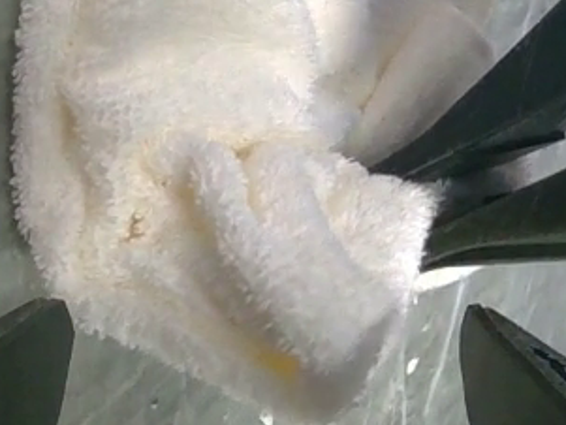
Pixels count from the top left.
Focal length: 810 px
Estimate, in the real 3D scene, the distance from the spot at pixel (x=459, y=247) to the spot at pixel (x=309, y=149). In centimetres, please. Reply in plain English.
My estimate is 4.1 centimetres.
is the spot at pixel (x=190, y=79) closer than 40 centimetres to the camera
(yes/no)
Yes.
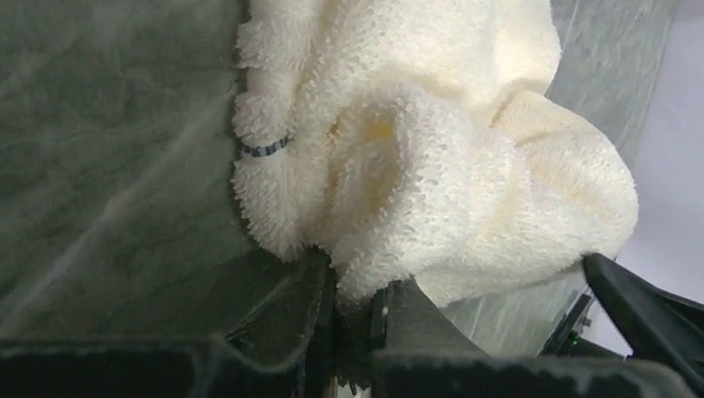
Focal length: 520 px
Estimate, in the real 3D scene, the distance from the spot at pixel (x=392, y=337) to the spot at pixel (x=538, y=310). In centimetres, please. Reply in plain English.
My estimate is 39.7 centimetres.
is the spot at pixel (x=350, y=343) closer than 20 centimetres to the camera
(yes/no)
Yes.
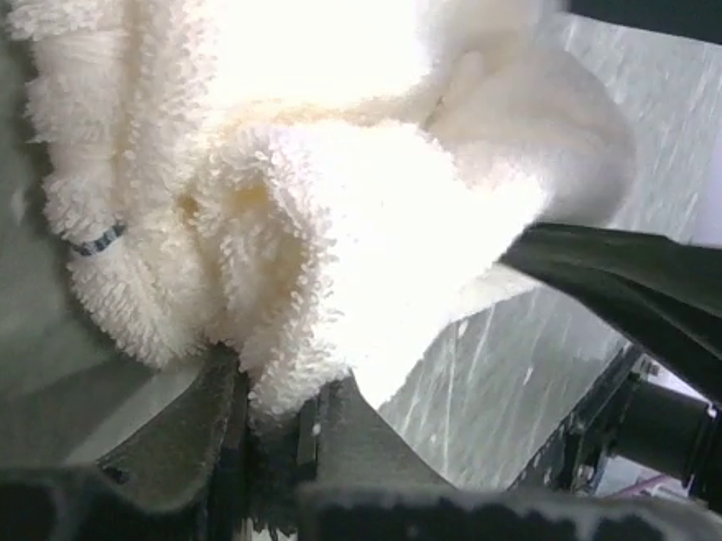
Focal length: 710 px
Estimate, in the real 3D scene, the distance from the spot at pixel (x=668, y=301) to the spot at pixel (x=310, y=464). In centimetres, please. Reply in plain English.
My estimate is 10.6 centimetres.
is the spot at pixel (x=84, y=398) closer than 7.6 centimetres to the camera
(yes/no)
No.
